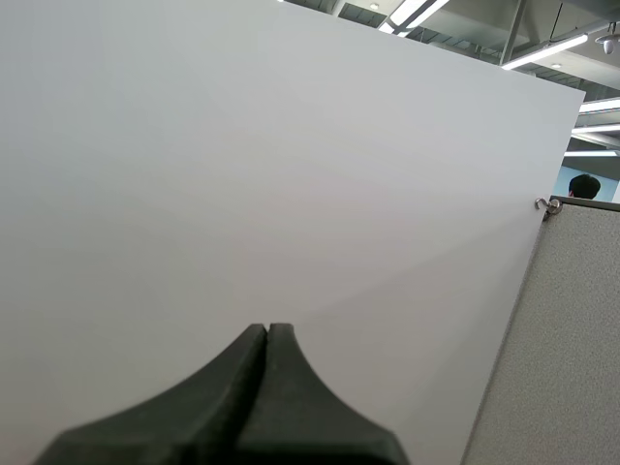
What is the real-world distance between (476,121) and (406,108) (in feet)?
0.320

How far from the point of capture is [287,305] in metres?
0.512

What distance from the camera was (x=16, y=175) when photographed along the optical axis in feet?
1.408

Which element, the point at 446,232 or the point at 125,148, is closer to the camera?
the point at 125,148

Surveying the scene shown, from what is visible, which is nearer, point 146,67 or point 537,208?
point 146,67

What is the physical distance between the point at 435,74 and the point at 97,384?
23.52 inches

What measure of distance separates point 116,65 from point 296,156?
226 millimetres

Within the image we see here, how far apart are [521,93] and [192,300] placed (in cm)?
50.7

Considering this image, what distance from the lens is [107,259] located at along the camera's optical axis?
46.5cm

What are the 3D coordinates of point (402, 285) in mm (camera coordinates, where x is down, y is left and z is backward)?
(69, -126, -527)

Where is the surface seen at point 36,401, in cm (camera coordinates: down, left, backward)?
(22.1, 36.9, -49.7)

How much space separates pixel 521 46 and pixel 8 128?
4.506 metres

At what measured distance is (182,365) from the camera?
511 mm

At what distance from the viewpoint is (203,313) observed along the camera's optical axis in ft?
1.634

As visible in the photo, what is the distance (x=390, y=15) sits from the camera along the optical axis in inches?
105.42

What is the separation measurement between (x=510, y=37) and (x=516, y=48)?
0.138m

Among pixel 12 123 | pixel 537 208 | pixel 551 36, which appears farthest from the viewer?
pixel 551 36

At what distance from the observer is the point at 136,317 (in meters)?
0.487

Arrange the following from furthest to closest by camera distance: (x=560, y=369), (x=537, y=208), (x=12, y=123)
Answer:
(x=537, y=208) > (x=560, y=369) > (x=12, y=123)

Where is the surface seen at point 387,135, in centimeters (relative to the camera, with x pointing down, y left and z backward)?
(-12.8, -9.5, -47.3)

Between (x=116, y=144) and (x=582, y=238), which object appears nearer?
(x=116, y=144)

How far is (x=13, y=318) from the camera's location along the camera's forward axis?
1.535ft

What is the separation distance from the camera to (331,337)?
530 millimetres
